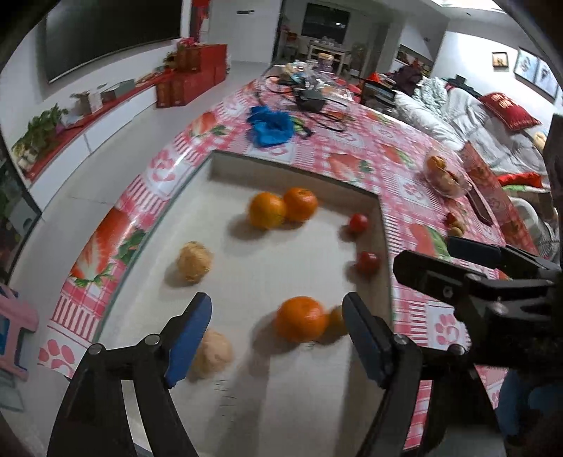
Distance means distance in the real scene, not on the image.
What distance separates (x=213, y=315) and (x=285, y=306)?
0.059 m

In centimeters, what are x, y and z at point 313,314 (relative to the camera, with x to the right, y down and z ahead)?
(2.5, 5.0, 13.8)

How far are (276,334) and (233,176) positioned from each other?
0.597 ft

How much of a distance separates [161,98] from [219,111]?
1909 mm

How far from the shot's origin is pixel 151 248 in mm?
161

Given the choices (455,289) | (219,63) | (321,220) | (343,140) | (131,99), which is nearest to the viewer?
(455,289)

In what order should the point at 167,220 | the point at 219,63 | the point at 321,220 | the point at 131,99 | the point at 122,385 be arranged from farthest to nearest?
the point at 219,63
the point at 131,99
the point at 321,220
the point at 167,220
the point at 122,385

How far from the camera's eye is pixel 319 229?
22.4 cm

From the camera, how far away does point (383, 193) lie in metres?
0.288

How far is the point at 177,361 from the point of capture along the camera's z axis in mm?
68

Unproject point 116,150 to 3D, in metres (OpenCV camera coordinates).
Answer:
(-1.100, -0.620, 1.101)

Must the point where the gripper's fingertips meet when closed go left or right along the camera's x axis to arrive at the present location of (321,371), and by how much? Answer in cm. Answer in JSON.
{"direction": "right", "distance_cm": 3.5}

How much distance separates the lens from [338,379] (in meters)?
0.138

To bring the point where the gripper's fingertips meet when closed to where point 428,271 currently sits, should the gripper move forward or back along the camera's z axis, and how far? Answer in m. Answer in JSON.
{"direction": "back", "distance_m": 0.056}

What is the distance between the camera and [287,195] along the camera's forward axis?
20.9cm

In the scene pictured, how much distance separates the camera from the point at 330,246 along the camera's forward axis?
0.698 feet

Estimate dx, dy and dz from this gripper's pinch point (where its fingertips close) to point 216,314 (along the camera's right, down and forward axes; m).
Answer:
(-0.046, 0.023, 0.027)

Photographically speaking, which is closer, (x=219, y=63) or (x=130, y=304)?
(x=130, y=304)

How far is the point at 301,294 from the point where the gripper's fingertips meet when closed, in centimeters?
5.4

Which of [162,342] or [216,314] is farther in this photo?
[216,314]

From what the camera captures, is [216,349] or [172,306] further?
[172,306]

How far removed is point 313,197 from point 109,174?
132.3 cm

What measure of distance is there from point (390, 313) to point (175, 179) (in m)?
0.264

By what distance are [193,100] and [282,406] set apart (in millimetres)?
2332

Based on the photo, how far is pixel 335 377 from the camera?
0.457 feet

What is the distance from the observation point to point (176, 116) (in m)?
1.453

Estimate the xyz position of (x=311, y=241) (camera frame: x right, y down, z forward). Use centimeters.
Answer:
(3.5, 0.1, 21.3)
